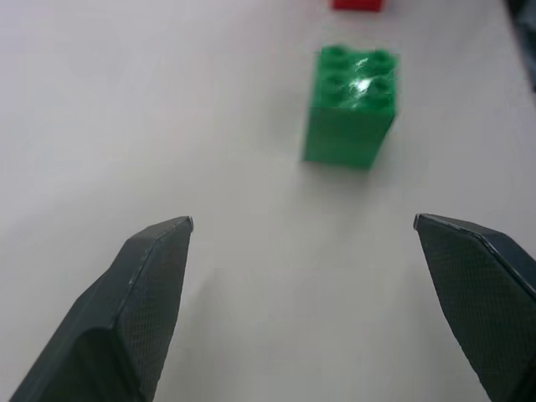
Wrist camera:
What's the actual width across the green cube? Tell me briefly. 1.2 in, roughly.
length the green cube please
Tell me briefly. Somewhere around 1.9 in.
